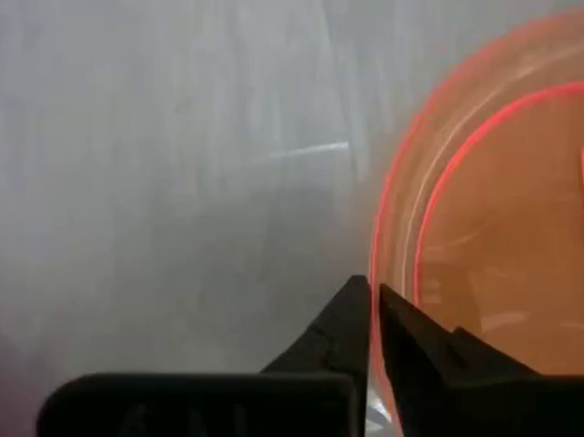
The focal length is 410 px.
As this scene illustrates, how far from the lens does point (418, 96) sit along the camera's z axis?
0.117m

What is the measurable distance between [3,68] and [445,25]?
0.420 ft

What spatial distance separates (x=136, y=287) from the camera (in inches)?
4.60

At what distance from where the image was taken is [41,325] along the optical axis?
0.116 m

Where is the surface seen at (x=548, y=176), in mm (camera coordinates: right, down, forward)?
(76, -12, 113)

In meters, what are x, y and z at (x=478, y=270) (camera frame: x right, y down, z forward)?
(0.054, 0.015, 0.112)

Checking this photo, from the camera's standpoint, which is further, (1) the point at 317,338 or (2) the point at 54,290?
(2) the point at 54,290

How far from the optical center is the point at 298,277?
0.117 metres

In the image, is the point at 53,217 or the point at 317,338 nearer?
the point at 317,338

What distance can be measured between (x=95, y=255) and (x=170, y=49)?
6.2 centimetres

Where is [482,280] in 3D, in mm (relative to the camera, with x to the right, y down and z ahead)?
(55, 18, 112)

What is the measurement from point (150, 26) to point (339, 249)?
8.4 cm

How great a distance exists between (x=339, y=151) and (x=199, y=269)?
0.052 meters

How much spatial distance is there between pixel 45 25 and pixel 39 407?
106 mm

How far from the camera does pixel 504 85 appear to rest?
115mm

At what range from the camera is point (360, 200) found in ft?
0.380

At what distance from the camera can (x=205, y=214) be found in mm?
118

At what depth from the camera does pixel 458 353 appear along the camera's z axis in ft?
0.202

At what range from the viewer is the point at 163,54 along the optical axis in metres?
0.120

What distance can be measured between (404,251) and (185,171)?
0.066 m
